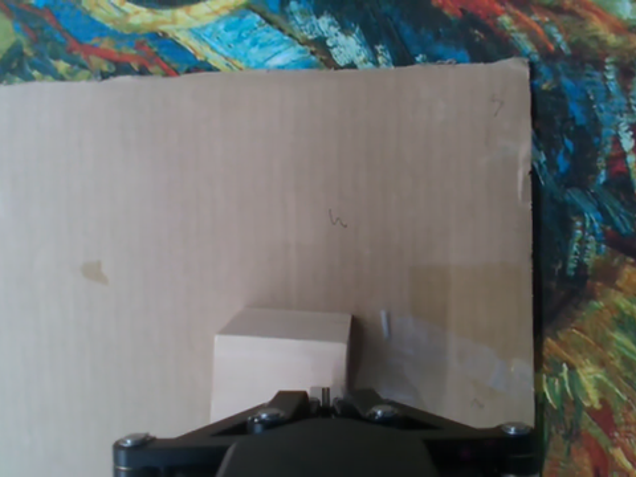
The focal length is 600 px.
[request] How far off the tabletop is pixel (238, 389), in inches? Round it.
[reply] ~3in
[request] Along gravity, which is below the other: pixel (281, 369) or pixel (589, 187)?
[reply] pixel (589, 187)
